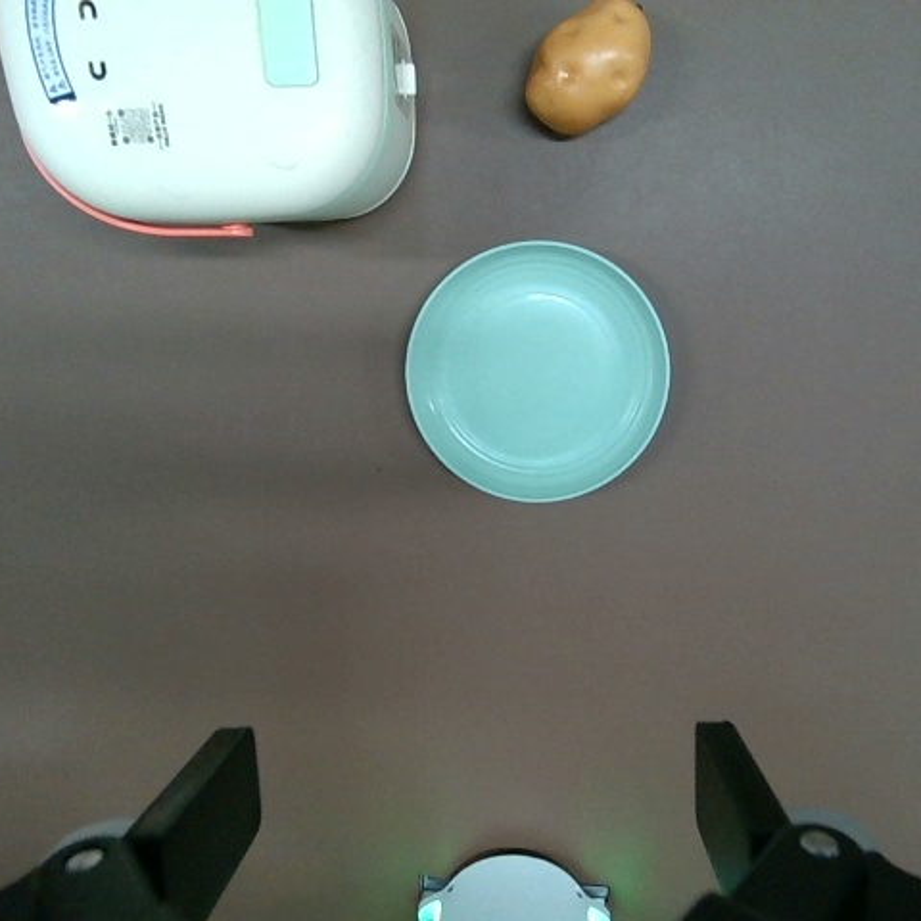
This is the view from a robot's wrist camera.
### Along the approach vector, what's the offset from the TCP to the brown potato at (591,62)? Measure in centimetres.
35.0 cm

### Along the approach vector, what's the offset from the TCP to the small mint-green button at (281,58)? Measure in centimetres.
22.7 cm

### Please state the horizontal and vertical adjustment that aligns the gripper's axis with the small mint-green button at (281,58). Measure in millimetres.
left: 111 mm, up: 220 mm

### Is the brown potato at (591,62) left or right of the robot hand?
right

